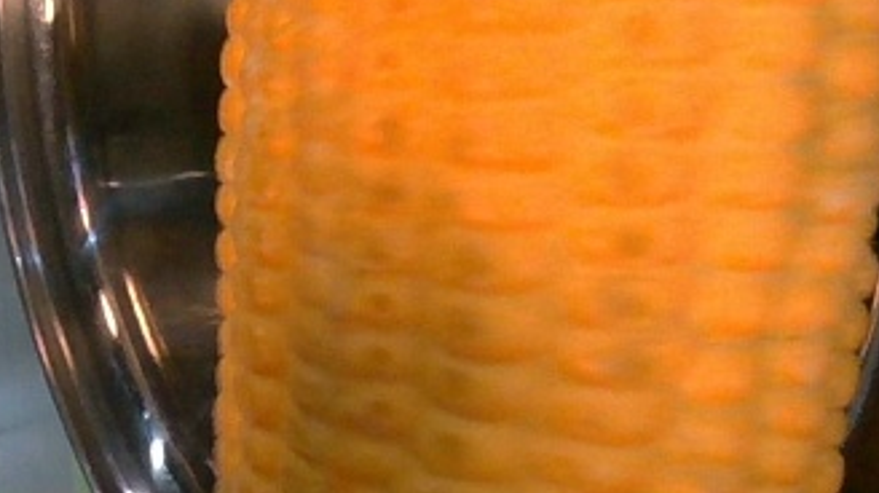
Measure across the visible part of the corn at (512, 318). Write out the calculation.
Physical size ≈ 4.9 cm
Edge pixels: (220, 302), (864, 339)
Size in pixels = √((864 − 220)² + (339 − 302)²) = 645 px
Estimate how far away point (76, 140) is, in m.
0.26
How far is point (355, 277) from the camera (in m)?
0.07
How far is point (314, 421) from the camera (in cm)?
8.0
